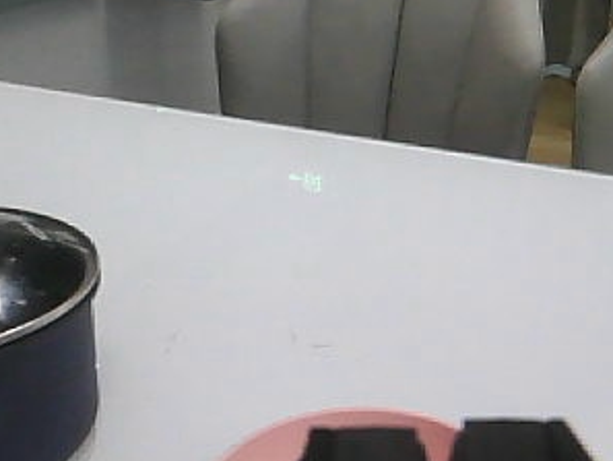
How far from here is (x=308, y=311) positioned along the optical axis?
68.6cm

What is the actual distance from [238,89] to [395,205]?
0.665 metres

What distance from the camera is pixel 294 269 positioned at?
0.743m

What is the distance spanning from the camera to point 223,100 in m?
1.497

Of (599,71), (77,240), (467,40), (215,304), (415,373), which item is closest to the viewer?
(77,240)

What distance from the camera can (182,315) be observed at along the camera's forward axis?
680mm

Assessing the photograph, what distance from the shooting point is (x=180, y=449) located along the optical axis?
1.784 feet

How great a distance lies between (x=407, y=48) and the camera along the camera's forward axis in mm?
1476

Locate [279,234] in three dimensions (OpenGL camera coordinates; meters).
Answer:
(-0.021, -0.003, -0.801)

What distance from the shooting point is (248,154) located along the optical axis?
97.2 centimetres

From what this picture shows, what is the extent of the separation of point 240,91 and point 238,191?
0.615 metres

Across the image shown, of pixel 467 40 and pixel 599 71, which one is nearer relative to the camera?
pixel 599 71

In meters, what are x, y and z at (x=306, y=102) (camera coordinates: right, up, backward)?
(0.000, 0.191, -1.519)

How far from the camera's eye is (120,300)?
2.290ft

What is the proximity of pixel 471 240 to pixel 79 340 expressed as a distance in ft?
1.225

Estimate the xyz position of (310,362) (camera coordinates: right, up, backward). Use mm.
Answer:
(3, -81, -624)

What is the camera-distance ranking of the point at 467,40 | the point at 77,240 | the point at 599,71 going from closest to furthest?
the point at 77,240
the point at 599,71
the point at 467,40

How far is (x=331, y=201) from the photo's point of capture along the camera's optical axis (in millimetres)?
866

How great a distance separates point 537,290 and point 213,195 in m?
0.302

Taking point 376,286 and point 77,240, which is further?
point 376,286

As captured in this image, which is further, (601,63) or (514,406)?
(601,63)

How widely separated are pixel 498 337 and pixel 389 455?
1.842ft

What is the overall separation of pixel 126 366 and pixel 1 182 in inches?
13.45
